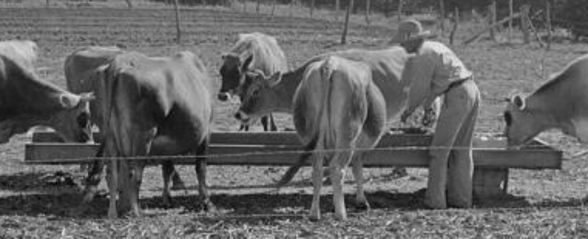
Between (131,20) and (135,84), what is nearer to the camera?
(135,84)

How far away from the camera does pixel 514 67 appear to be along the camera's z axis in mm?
26035

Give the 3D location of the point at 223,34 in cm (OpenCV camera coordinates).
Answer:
(-298, -357, 4010)

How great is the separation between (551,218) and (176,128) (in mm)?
3732

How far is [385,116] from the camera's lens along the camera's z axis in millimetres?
9632

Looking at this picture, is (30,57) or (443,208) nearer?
(443,208)

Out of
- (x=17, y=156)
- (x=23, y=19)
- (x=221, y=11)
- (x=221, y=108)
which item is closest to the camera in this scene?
(x=17, y=156)

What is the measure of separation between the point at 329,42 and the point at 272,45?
2161cm

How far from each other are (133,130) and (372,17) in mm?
55389

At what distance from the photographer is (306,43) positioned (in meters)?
36.0

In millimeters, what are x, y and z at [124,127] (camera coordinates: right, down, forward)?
(-1633, 74, 9218)

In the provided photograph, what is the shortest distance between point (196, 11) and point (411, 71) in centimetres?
5070

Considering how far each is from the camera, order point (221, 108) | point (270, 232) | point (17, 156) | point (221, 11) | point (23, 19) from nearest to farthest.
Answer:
point (270, 232) < point (17, 156) < point (221, 108) < point (23, 19) < point (221, 11)

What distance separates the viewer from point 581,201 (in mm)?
10259

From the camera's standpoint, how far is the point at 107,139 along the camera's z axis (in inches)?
373

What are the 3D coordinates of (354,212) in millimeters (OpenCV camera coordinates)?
(604, 929, 9600)

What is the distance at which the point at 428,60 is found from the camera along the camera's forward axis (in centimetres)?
1009

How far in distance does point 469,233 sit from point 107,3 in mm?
63949

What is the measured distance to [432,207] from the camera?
9.85 metres

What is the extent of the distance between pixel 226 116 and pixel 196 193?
653cm

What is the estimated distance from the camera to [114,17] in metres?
50.8

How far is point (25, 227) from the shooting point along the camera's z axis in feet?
27.2

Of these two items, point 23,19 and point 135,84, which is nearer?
point 135,84
